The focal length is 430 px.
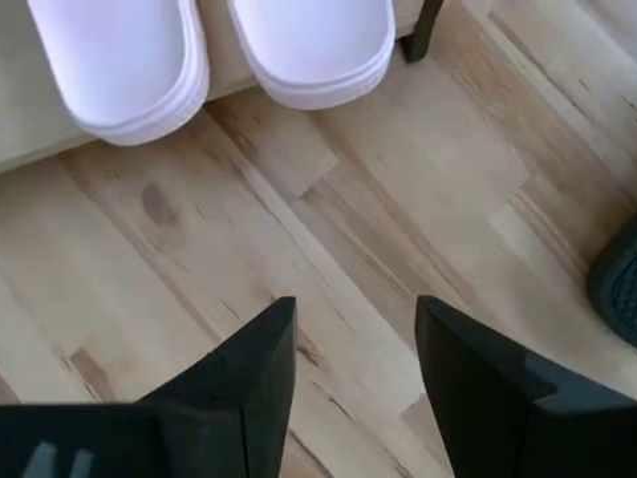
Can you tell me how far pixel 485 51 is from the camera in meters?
0.274

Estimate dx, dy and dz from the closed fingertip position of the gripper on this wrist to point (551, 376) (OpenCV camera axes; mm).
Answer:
(24, 2, -44)

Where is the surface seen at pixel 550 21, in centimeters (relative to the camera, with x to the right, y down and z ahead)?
(14.8, -13.8, 27.1)

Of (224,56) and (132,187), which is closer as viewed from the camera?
(224,56)

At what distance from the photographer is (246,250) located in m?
0.278

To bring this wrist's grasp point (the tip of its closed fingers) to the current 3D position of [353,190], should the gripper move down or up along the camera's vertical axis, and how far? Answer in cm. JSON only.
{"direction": "up", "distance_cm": 5.0}

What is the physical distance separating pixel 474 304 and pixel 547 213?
73 mm

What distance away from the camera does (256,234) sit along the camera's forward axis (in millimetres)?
278

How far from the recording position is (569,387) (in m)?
0.062

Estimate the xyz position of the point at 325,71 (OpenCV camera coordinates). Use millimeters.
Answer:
(3, -78, 201)

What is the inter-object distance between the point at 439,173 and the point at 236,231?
0.135m

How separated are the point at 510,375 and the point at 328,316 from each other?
210 millimetres

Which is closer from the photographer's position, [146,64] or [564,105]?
[146,64]

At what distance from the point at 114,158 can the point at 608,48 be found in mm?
327

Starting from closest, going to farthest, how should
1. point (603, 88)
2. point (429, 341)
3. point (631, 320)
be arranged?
1. point (429, 341)
2. point (631, 320)
3. point (603, 88)

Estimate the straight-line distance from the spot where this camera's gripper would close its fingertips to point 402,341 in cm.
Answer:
17.0

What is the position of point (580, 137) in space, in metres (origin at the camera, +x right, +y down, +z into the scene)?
(0.163, -0.063, 0.266)

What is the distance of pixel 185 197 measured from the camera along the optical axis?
0.283 m

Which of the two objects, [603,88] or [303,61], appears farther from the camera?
[603,88]

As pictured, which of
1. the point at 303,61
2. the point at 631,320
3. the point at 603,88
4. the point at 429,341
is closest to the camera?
the point at 429,341

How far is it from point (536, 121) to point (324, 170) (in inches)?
5.39

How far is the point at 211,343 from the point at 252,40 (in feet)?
0.591

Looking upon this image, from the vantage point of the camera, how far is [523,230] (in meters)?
0.266

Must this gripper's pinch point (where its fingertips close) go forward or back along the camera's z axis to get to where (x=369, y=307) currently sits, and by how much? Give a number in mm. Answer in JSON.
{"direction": "forward", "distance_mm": 161}

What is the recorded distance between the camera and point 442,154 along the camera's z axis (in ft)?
0.892

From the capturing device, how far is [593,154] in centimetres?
26.4

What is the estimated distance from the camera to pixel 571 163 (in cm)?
26.5
